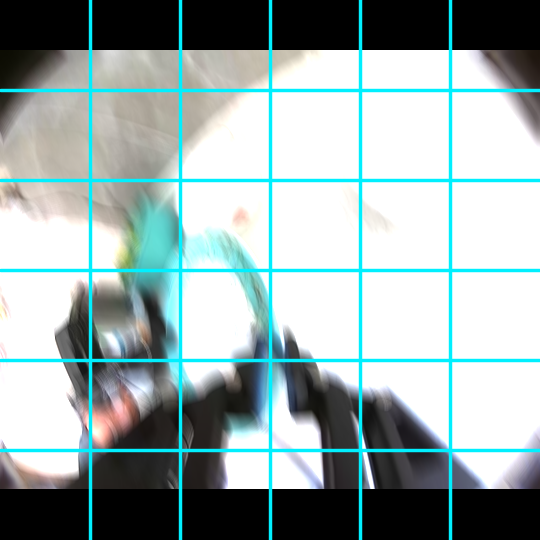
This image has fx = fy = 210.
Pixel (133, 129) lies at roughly 15.6cm from the camera.
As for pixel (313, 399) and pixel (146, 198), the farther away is pixel (146, 198).
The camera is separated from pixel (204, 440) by 4.1cm.
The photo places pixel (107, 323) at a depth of 27.6cm.
